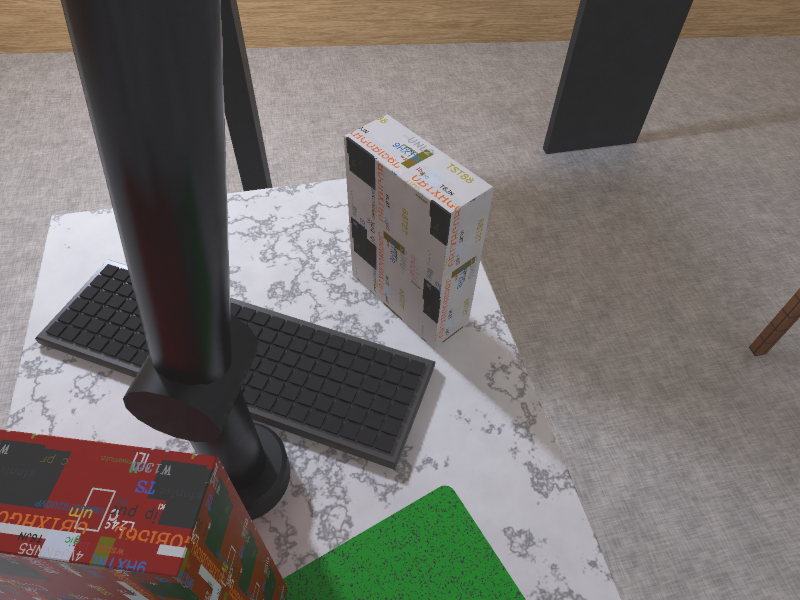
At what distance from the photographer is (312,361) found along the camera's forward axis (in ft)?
2.111

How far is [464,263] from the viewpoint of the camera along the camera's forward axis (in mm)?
592

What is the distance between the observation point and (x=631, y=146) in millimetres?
2214

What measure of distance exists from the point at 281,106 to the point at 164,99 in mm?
2261

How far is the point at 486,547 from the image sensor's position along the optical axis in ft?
1.771

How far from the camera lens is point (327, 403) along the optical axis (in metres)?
0.612

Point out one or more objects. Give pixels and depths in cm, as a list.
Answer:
- keyboard (285,373): 63.3 cm

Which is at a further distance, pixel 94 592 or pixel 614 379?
pixel 614 379

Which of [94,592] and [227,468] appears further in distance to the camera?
[227,468]

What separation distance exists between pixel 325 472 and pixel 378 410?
81 mm

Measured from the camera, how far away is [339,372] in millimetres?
635

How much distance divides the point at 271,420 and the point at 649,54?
1.883m

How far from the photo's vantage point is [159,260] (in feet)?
0.927

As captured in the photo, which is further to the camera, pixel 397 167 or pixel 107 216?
pixel 107 216

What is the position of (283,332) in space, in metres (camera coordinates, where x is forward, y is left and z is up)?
(0.670, 0.133, -0.037)

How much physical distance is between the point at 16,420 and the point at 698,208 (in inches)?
80.26

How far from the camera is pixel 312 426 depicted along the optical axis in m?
0.598

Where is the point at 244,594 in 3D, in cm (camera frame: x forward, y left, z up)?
(37.7, 10.0, -19.0)
